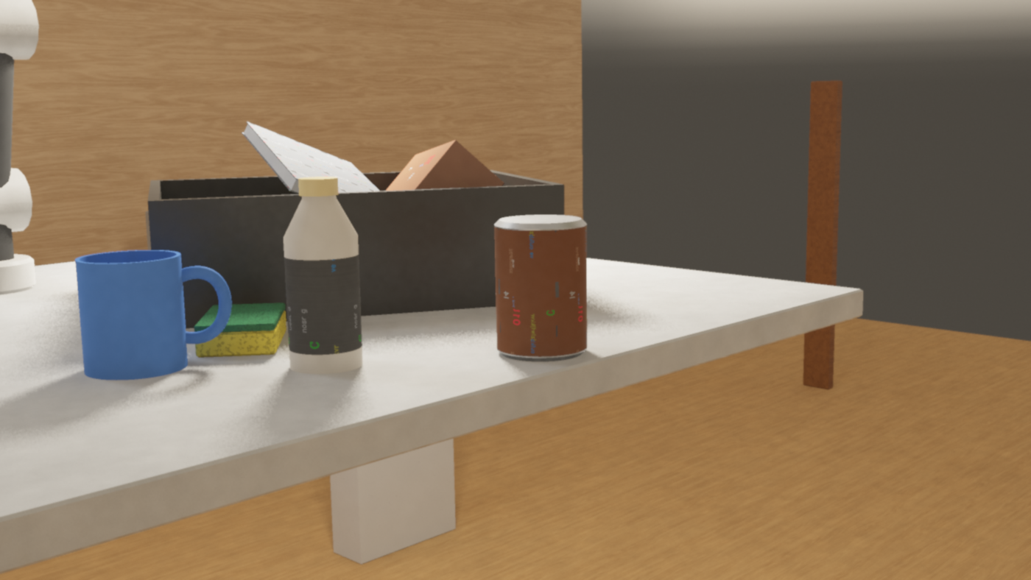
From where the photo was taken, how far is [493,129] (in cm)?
576.1

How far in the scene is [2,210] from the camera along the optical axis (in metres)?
1.27

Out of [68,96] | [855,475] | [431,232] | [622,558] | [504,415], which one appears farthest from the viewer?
[68,96]

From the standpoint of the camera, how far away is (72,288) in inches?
51.18

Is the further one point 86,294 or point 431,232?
point 431,232

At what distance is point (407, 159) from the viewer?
5296mm

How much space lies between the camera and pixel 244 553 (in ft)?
9.31

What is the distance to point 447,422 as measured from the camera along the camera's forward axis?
79.4 cm

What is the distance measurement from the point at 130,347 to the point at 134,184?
11.606 ft

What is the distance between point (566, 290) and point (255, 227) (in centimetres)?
33.5

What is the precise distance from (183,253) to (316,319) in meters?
0.24

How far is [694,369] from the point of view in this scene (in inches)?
183.57

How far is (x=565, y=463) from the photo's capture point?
3.50 meters

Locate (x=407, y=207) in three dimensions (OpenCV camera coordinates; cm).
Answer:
(-10.4, -8.0, 110.2)

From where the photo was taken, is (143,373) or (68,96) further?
(68,96)

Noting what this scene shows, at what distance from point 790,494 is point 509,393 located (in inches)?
99.61

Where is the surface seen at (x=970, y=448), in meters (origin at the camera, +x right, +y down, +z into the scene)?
(1.428, 0.499, 3.574)
